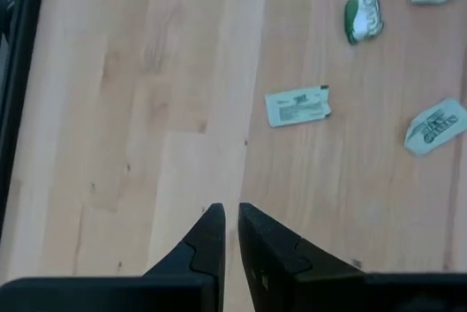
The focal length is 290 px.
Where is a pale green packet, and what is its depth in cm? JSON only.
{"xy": [298, 106], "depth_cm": 29.2}
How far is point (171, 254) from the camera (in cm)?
6.7
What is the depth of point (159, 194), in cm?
32.2
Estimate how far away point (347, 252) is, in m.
0.272
